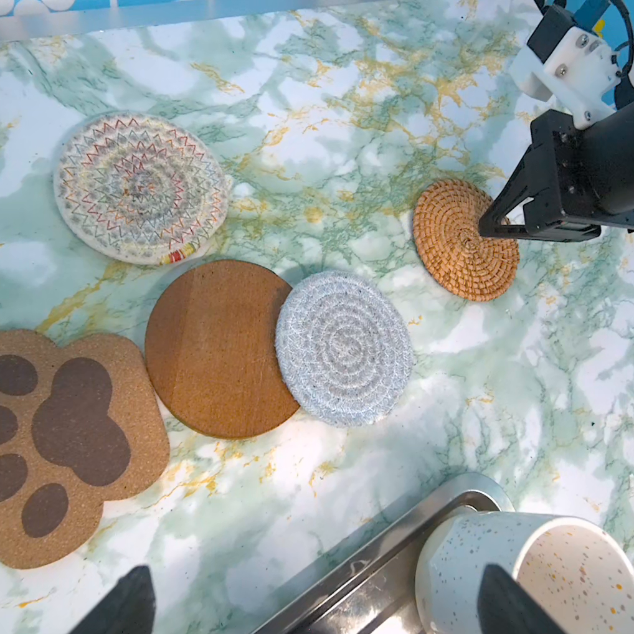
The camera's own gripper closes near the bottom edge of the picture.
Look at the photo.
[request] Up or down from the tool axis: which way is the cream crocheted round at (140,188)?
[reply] To aim directly at the cream crocheted round at (140,188), the end effector must shift, in its own frame, up.
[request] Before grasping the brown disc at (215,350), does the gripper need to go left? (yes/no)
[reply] yes
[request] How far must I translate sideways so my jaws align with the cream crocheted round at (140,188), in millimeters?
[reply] The arm's lateral step to align the jaws with the cream crocheted round at (140,188) is 111 mm to the left.
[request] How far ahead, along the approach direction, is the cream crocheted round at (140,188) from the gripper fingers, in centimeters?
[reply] Measured along the approach axis, the fingertips are short of the cream crocheted round at (140,188) by 23.2 cm.
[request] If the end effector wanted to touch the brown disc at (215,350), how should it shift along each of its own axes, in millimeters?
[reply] The fingertips will meet the brown disc at (215,350) after a gripper-frame move of 58 mm to the left, 30 mm down and 173 mm forward.
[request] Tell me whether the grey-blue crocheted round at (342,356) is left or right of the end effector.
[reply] In this image, the grey-blue crocheted round at (342,356) sits on the gripper's right.
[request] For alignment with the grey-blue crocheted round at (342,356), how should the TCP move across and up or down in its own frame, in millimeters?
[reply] The in-plane displacement from the gripper axis to the grey-blue crocheted round at (342,356) amounts to 24 mm to the right and 44 mm down.
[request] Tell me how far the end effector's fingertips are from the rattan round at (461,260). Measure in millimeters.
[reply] The Euclidean distance from the gripper fingertips to the rattan round at (461,260) is 311 mm.
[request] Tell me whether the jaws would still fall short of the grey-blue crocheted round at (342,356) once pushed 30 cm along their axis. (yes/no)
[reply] no
